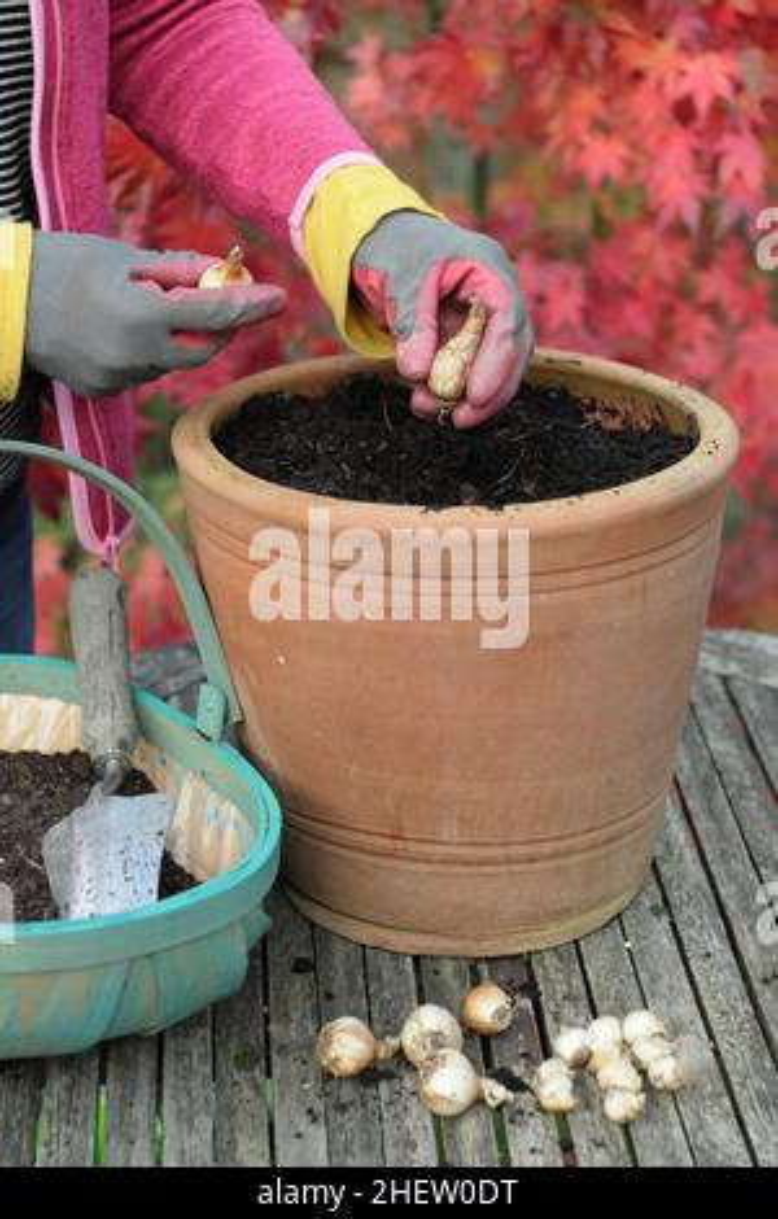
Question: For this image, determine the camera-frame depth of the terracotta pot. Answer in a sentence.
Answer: Judging by eye, the terracotta pot is 1.82 m from the camera.

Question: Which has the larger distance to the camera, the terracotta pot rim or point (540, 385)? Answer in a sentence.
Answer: Between the terracotta pot rim and point (540, 385), the greater distance from the camera belongs to point (540, 385).

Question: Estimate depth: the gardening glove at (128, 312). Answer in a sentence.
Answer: The camera sees the gardening glove at (128, 312) at a depth of 1.78 m.

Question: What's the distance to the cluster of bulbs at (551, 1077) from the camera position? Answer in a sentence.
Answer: In this image, the depth of the cluster of bulbs at (551, 1077) is roughly 1.74 m.

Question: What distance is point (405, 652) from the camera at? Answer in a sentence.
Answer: From the lens, point (405, 652) is about 1.80 m away.

